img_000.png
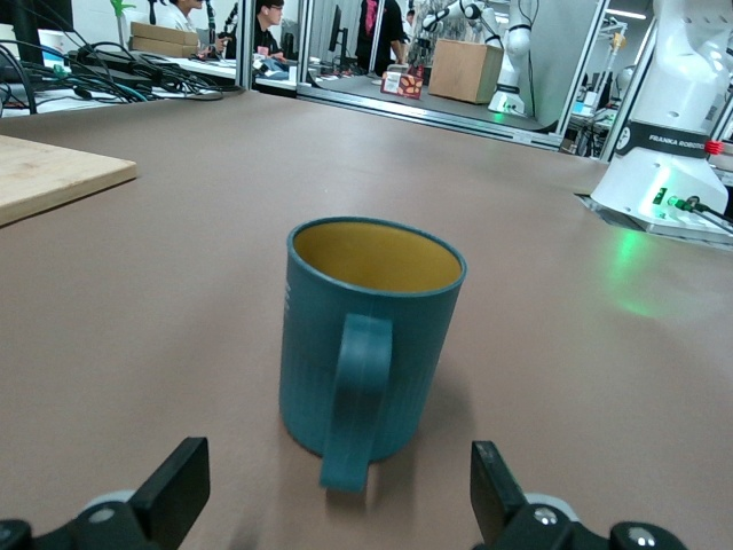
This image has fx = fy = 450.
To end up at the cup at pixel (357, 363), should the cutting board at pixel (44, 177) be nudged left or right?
Right

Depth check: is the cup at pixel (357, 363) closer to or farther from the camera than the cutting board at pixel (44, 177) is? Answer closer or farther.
Closer

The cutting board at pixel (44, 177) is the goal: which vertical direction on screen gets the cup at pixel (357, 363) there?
Up

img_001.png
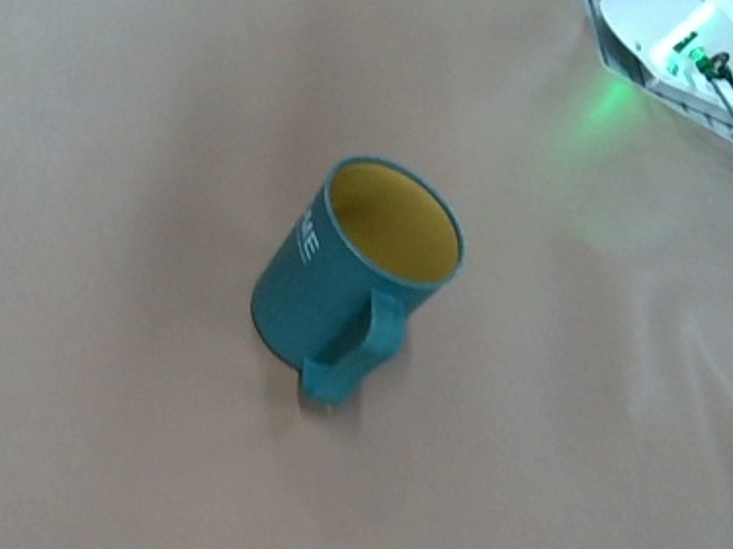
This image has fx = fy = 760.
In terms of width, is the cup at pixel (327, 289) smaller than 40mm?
Nope

